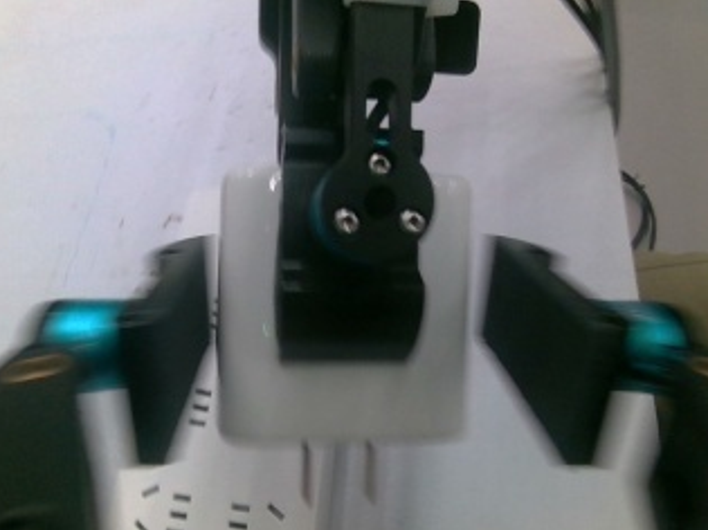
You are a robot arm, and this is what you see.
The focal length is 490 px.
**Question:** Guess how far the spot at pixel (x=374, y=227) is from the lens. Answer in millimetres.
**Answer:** Looks like 70 mm.

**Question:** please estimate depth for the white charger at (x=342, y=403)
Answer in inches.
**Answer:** 3.2 in.

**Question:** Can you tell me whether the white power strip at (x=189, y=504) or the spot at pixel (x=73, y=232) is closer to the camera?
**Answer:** The white power strip at (x=189, y=504), I think.

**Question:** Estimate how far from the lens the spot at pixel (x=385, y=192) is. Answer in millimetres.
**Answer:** It's about 71 mm away.

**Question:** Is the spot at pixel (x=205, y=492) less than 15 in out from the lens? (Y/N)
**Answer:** Y.

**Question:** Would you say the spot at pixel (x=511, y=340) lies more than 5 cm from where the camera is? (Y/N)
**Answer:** Y.

